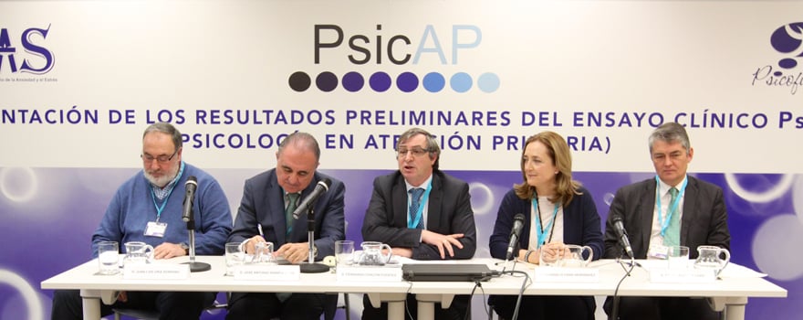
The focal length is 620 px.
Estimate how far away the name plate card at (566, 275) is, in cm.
259.2
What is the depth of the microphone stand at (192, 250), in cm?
280.5
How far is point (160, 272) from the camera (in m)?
2.61
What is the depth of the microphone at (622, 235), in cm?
272.5
